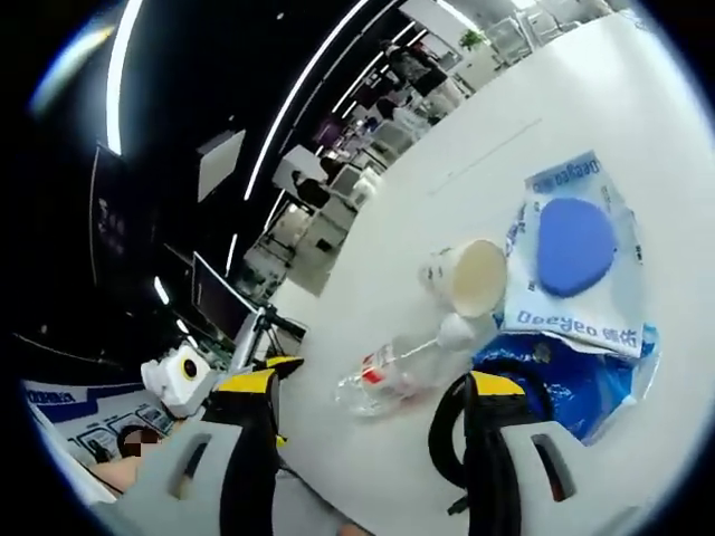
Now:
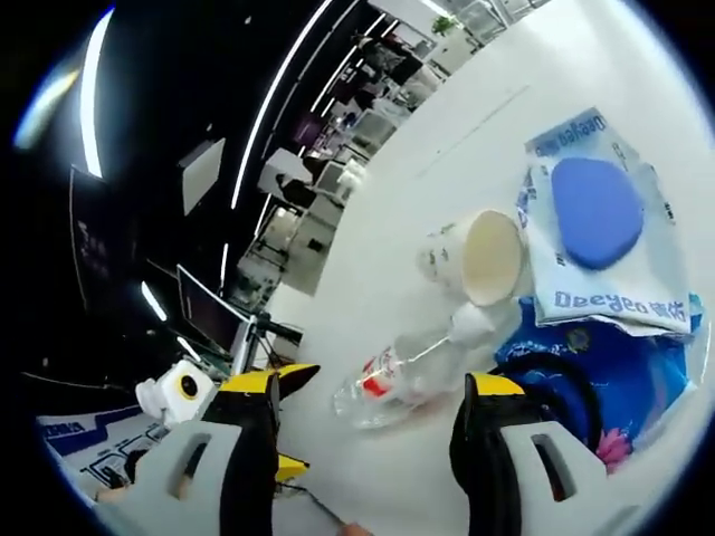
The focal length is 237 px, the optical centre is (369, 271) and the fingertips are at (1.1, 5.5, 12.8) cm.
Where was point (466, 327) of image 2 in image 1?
[450, 333]
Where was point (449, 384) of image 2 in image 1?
[434, 380]
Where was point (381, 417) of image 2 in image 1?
[375, 403]
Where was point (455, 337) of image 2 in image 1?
[441, 341]
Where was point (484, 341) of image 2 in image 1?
[465, 346]
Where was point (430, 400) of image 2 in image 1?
[418, 392]
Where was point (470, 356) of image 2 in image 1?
[454, 358]
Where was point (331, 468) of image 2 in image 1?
[323, 450]
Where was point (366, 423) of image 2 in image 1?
[362, 410]
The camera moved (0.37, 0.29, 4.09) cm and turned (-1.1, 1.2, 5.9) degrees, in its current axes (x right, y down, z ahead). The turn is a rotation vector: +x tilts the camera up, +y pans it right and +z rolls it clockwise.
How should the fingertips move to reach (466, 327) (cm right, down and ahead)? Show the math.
Same point in image 1: (450, 333)
Lens distortion: too large to triangulate
Depth by eye ≈ 15.0 cm
Right of the camera ≈ 6.7 cm
Down from the camera ≈ 3.8 cm
From the fingertips = (right, down, depth) - fingertips = (6.7, 3.8, 15.0) - (1.1, 5.5, 12.8) = (5.6, -1.7, 2.2) cm
Would the fingertips close on that exact spot? no
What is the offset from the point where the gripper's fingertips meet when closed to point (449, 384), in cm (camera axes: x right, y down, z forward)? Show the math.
Same point in image 1: (434, 380)
Lens distortion: too large to triangulate
Depth by eye ≈ 17.7 cm
Right of the camera ≈ 6.8 cm
Down from the camera ≈ 9.6 cm
From the fingertips = (right, down, depth) - fingertips = (6.8, 9.6, 17.7) - (1.1, 5.5, 12.8) = (5.7, 4.1, 4.9) cm
Would the fingertips close on that exact spot? no
